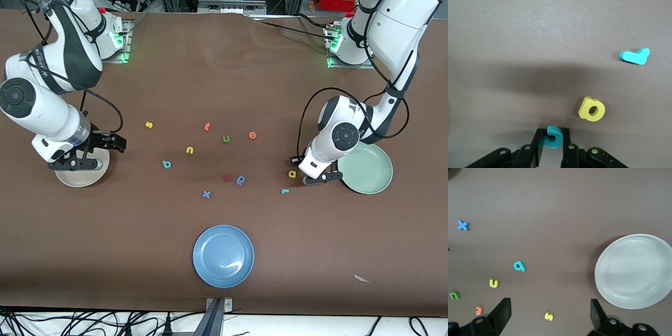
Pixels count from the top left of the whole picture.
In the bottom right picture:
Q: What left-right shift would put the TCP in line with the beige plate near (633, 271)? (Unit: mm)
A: 204 mm to the right
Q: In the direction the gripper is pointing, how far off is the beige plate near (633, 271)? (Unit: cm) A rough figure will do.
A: approximately 19 cm
